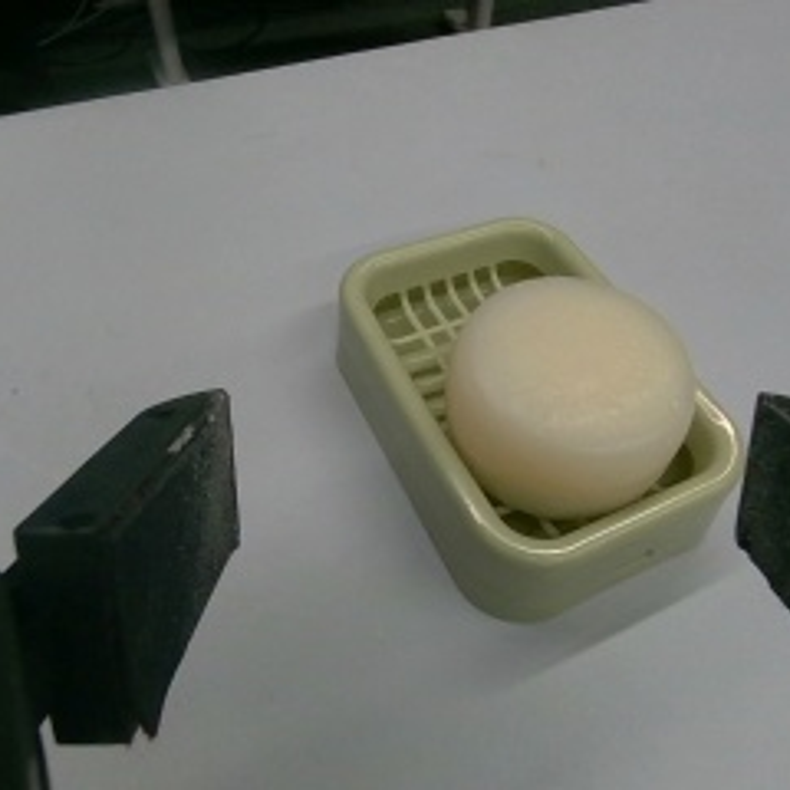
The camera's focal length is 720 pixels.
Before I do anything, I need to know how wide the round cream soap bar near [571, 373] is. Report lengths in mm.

63 millimetres.

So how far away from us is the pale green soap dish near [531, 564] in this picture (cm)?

17.3 centimetres.

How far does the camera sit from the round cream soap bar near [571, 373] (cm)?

18.3 centimetres.

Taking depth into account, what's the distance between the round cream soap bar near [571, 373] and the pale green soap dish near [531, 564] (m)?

0.049 metres.

